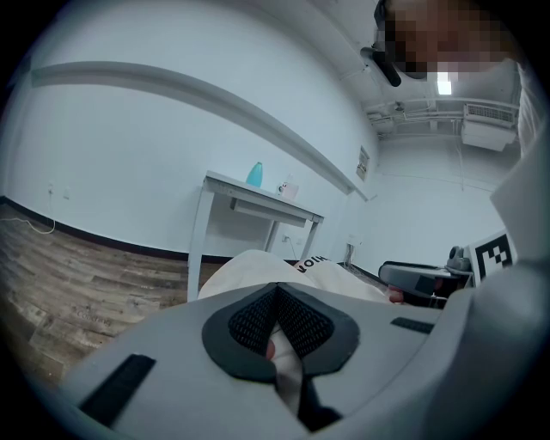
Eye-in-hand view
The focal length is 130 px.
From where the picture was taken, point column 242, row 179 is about 1.13 m away.
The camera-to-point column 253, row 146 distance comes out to 1.10 m.
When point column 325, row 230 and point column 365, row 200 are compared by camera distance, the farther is point column 365, row 200.
